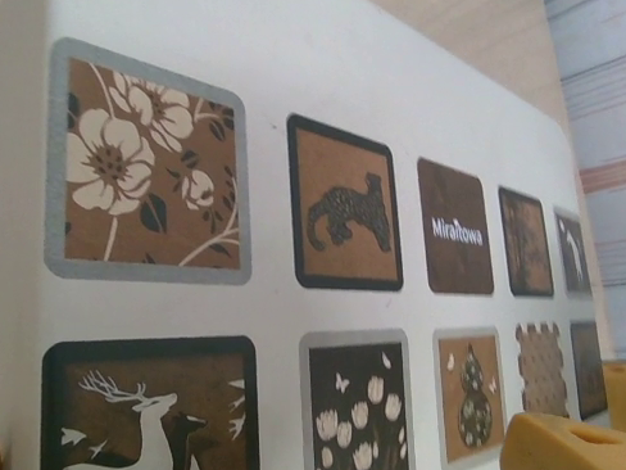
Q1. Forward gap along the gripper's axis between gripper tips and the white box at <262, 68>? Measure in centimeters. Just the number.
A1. 5

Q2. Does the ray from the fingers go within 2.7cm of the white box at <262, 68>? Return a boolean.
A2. false

